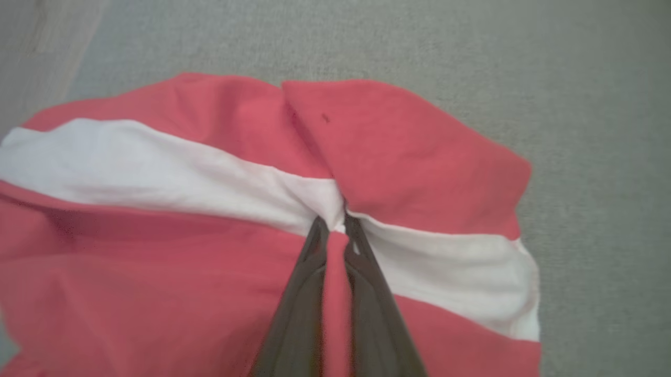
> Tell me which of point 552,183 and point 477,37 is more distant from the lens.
point 477,37
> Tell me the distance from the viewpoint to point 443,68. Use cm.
15
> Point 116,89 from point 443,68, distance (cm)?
19
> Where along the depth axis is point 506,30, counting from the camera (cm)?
16
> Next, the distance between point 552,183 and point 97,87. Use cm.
26
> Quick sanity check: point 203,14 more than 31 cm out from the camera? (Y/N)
N
